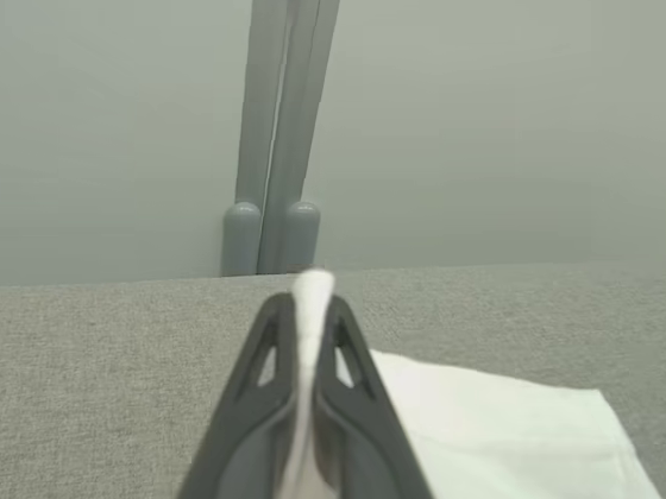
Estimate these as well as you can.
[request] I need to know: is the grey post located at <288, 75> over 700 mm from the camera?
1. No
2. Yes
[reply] 1
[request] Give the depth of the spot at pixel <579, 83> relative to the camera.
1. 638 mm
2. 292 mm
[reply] 1
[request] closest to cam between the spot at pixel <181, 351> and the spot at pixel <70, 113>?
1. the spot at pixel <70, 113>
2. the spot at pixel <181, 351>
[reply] 2
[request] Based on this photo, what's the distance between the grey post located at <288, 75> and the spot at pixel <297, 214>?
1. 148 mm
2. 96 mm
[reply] 1
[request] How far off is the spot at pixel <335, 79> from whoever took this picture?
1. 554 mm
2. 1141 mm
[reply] 1
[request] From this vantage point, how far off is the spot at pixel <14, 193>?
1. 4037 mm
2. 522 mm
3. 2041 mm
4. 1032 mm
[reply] 2
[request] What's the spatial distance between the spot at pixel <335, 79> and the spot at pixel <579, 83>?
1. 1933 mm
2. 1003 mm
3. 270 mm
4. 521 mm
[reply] 3
